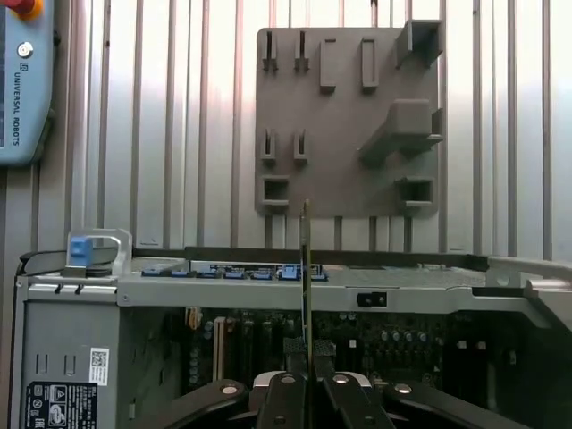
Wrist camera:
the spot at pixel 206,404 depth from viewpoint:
9.8 centimeters
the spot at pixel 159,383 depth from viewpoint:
32.4 centimeters
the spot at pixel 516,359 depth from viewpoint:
33.3 centimeters
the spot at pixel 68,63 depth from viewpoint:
41.8 centimeters
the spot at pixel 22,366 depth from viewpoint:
24.3 centimeters
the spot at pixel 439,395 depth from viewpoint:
10.4 centimeters
